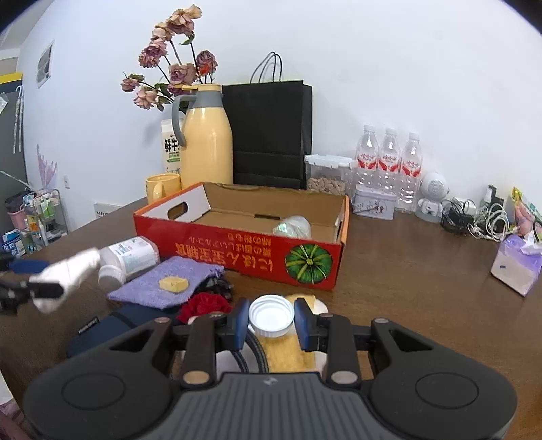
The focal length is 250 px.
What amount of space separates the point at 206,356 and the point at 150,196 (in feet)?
2.05

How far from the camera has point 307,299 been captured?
22.7 centimetres

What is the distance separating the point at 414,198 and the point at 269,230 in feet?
1.43

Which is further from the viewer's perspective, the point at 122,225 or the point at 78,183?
the point at 78,183

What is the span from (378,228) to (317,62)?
0.51 meters

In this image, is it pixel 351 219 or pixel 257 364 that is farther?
pixel 351 219

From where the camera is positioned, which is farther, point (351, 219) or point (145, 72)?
point (145, 72)

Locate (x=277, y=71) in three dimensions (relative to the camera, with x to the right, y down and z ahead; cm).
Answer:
(2.0, -52.2, 63.5)

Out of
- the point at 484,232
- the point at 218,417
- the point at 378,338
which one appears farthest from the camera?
the point at 484,232

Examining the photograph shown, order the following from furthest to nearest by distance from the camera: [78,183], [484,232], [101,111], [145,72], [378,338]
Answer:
[78,183], [101,111], [145,72], [484,232], [378,338]

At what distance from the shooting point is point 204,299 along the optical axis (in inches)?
9.84

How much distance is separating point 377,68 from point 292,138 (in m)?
0.34

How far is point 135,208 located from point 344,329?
0.69 metres

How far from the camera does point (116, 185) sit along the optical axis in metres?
1.09

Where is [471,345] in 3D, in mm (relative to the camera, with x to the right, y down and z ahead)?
(243, 123, 215)

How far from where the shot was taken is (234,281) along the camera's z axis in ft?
1.11

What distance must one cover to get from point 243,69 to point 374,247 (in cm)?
67.0

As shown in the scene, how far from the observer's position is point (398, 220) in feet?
1.92

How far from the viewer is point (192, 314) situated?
23.4cm

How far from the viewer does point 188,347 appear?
0.232 feet

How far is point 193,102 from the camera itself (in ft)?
1.72

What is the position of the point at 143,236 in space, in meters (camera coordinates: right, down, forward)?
(-0.214, -0.014, 0.382)

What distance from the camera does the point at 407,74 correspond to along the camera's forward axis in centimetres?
50.9
